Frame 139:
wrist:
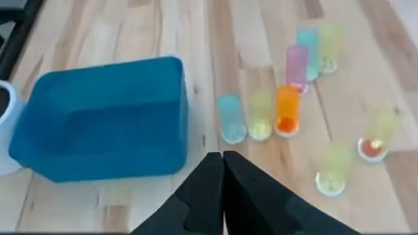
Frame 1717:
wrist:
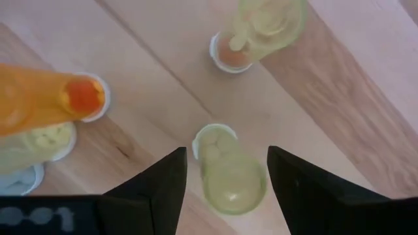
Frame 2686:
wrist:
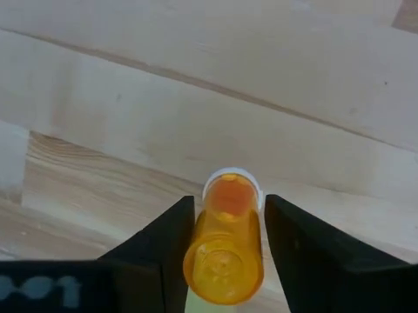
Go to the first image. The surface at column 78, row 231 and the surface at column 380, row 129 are 31.7 centimeters apart.
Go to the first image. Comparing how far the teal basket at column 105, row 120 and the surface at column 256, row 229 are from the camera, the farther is the teal basket at column 105, row 120.
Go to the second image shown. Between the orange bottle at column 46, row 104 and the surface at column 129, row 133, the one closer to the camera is the orange bottle at column 46, row 104.
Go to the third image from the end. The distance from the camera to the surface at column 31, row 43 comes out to 57.8 centimeters.
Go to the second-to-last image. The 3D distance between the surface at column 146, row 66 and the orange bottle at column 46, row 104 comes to 5.9 centimeters.
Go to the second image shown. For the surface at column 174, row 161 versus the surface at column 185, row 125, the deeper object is the surface at column 185, row 125.
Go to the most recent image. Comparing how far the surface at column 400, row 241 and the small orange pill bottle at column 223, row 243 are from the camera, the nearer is the small orange pill bottle at column 223, row 243.
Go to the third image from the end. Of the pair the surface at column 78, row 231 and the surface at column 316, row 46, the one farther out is the surface at column 316, row 46.
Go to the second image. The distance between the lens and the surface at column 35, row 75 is 7.1 centimeters.
